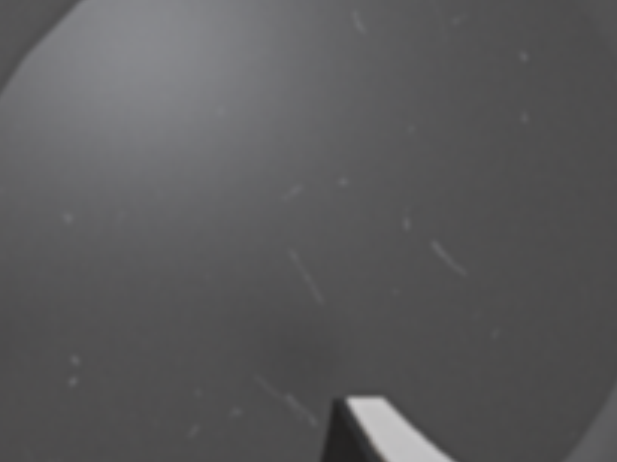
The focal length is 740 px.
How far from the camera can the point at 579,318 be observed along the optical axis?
15.2 cm

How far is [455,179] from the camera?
0.134 m

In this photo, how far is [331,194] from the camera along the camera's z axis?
0.423 ft

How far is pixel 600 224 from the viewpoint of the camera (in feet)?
0.480

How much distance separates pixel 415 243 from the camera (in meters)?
0.136

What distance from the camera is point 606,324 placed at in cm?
15.5

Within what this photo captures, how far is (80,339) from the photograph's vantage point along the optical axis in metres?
0.126

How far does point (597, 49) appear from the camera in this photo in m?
0.134
